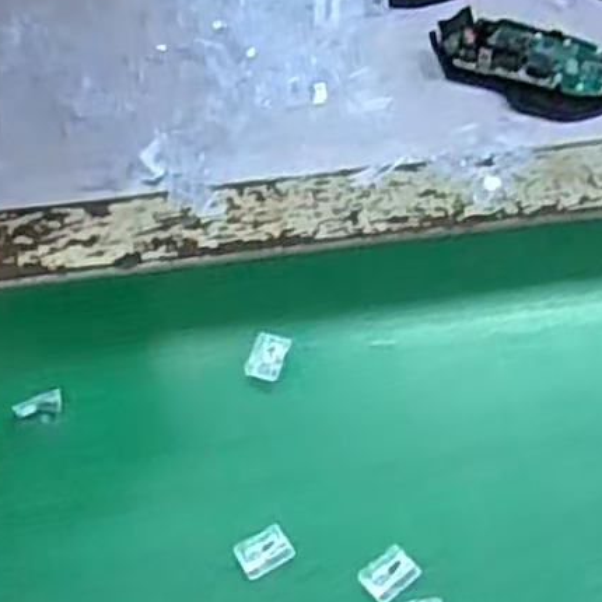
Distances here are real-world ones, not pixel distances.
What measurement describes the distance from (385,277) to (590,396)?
0.357ft

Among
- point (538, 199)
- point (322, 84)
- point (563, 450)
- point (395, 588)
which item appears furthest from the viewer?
point (322, 84)

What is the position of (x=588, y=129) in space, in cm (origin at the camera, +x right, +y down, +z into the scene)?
(15.2, -9.0, 50.5)

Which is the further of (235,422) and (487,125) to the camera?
(487,125)

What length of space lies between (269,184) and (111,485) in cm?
17.7

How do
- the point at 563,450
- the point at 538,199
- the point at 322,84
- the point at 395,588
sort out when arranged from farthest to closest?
1. the point at 322,84
2. the point at 538,199
3. the point at 563,450
4. the point at 395,588

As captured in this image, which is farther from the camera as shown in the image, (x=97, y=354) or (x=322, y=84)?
(x=322, y=84)

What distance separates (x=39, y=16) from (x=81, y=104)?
9.1cm

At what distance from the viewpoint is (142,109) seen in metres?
0.533

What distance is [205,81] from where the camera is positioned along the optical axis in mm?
543

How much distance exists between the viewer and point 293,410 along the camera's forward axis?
41.5 centimetres

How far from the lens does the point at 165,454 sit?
411 mm

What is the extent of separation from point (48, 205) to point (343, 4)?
8.46 inches

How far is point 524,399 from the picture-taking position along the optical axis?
0.415m

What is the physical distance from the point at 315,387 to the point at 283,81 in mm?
199

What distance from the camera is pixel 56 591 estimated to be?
1.217 ft

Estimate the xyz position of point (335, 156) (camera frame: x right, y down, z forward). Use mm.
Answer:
(18, -75, 505)

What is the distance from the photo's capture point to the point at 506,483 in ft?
1.296

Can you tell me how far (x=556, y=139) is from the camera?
1.645 ft

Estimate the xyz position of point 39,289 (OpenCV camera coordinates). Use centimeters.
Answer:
(-12.3, -0.5, 46.1)

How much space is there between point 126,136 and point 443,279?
0.618 ft

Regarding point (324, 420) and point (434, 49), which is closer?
point (324, 420)

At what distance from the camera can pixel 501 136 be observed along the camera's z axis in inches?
19.88
